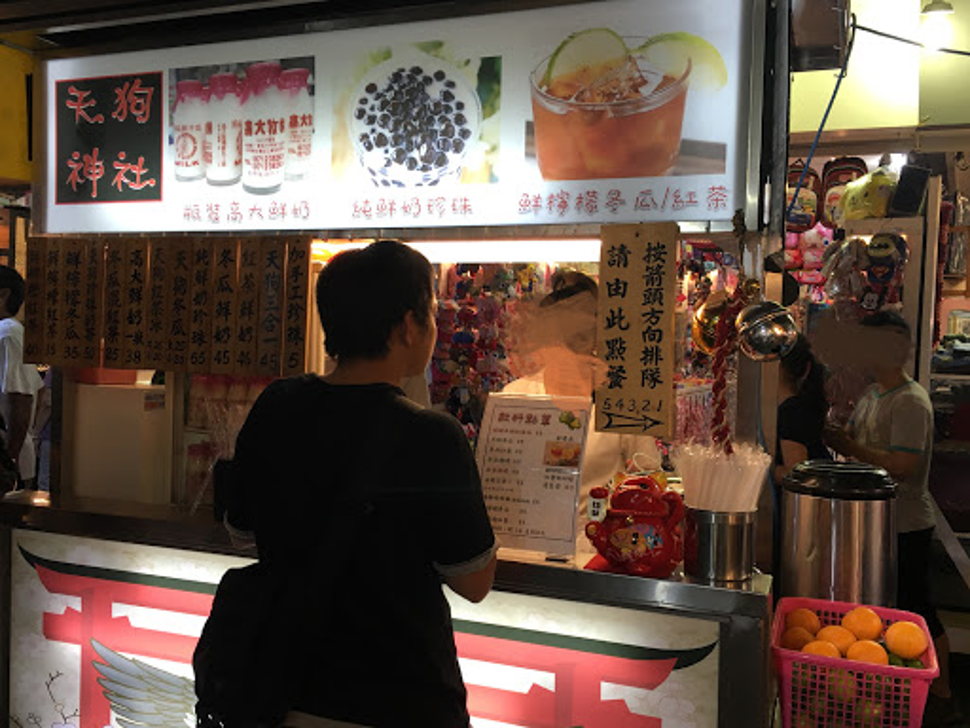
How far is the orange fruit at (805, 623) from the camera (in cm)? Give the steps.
Edge pixels: (785, 617), (821, 626)
Actual span ≈ 10.3 cm
Span in pixels = √((821 - 785)² + (626 - 617)²) = 37 px
Focal length ≈ 830 px
Depth = focal length · actual span / span in pixels = 830 · 10.3 / 37 = 231.1 cm
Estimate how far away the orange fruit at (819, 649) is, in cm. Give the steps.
Edge pixels: (802, 647), (841, 654)
Actual span ≈ 9.8 cm
Span in pixels = √((841 - 802)² + (654 - 647)²) = 40 px
Depth = focal length · actual span / span in pixels = 830 · 9.8 / 40 = 203.4 cm
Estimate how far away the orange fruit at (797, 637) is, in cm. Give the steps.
Edge pixels: (780, 638), (815, 638)
Actual span ≈ 9.1 cm
Span in pixels = 815 - 780 = 35 px
Depth = focal length · actual span / span in pixels = 830 · 9.1 / 35 = 215.8 cm
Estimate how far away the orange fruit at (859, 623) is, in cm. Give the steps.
Edge pixels: (840, 623), (882, 623)
Actual span ≈ 11.2 cm
Span in pixels = 882 - 840 = 42 px
Depth = focal length · actual span / span in pixels = 830 · 11.2 / 42 = 221.3 cm
